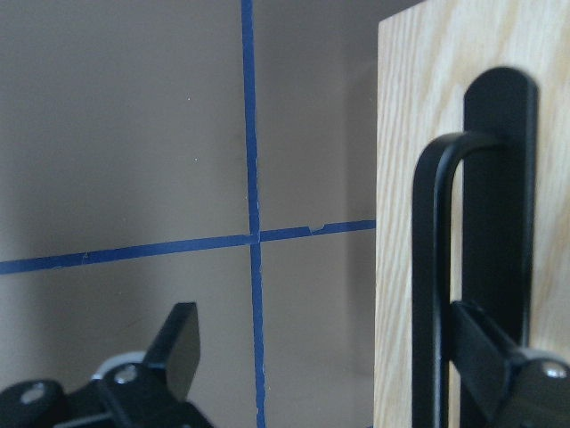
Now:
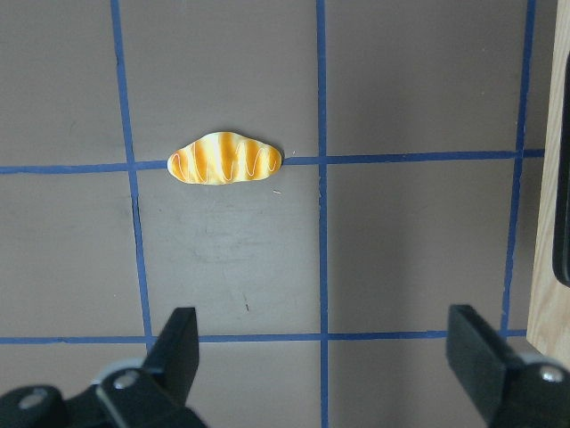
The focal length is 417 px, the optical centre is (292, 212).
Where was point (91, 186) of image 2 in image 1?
out of view
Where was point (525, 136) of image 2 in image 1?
[260, 214]
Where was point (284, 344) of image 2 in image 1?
out of view
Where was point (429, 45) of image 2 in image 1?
[104, 88]
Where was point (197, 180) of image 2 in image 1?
out of view
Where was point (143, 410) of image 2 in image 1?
on the gripper
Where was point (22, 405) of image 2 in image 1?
on the gripper
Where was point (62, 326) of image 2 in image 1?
out of view
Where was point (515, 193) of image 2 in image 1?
[256, 288]
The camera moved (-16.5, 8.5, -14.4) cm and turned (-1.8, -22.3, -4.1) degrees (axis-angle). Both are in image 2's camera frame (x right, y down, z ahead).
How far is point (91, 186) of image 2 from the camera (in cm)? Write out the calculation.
In image 1: out of view, so can't triangulate
Depth ≈ 52.9 cm
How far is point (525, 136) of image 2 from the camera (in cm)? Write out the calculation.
In image 1: (260, 214)
Lens distortion: small
Without the rotation = (260, 214) rotated by (1.8, 22.3, 4.1) degrees = (427, 204)
Parallax in x = 427 - 525 = -98 px
Pixels from centre = 427 - 292 = 135 px
Depth = (focal length * move right - pixels from centre * move ahead) / parallax = (417 * (-16.5) - 135 * (-14.4)) / (-98) = (-6880.5 - (-1944)) / (-98) = -4936.5 / (-98) = 50.4 cm
